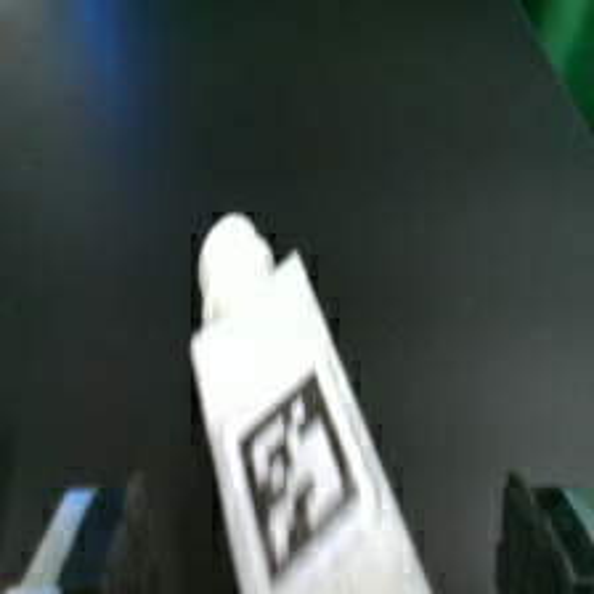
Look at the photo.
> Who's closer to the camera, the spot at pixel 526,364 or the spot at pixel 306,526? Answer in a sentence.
Between the spot at pixel 526,364 and the spot at pixel 306,526, the one closer to the camera is the spot at pixel 306,526.
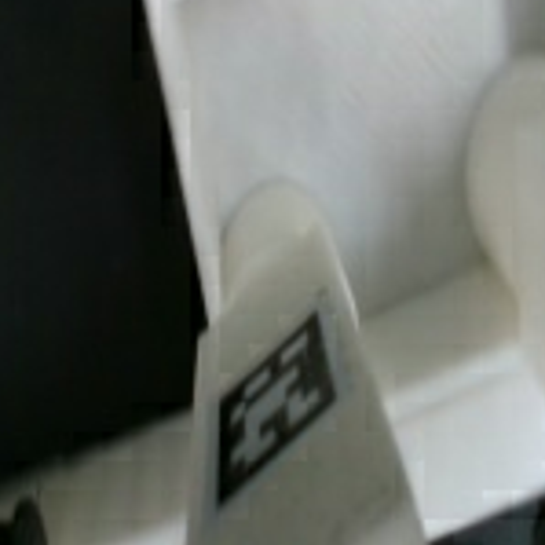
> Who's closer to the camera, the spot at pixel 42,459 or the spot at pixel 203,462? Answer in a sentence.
Between the spot at pixel 42,459 and the spot at pixel 203,462, the one closer to the camera is the spot at pixel 203,462.
